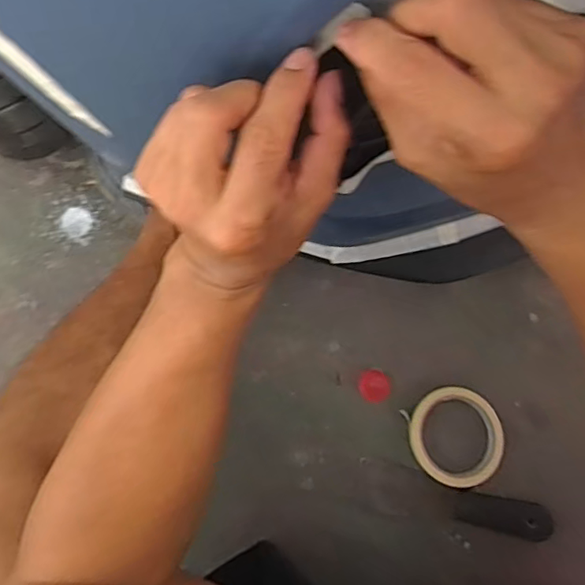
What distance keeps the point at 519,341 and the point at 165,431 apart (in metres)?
0.479

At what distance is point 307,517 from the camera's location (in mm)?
674

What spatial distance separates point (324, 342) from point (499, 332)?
8.11 inches

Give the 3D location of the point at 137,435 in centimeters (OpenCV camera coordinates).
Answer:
(-8.2, 7.1, 32.5)

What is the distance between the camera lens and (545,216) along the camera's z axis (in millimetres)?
254

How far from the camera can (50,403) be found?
19.18 inches

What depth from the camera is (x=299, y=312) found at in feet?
2.342

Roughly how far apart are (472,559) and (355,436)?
166 millimetres

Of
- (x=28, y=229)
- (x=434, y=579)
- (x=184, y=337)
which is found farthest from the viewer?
(x=28, y=229)

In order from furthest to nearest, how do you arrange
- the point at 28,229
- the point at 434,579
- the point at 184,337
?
the point at 28,229 → the point at 434,579 → the point at 184,337

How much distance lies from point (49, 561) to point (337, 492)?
40.4cm

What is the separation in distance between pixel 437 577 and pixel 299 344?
0.272 meters

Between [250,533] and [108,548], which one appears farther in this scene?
[250,533]

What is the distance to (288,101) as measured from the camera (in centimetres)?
22.8

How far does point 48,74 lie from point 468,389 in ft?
1.805

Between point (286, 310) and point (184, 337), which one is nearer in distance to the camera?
point (184, 337)

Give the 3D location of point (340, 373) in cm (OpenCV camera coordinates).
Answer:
(5.8, 8.6, 69.9)

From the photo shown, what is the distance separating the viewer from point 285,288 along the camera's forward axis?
720 mm

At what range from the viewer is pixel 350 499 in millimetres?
673

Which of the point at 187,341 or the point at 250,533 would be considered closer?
the point at 187,341

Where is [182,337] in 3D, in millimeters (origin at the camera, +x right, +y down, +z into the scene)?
(-59, 21, 319)

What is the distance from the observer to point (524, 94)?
0.641ft

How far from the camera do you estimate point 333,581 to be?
0.664 m
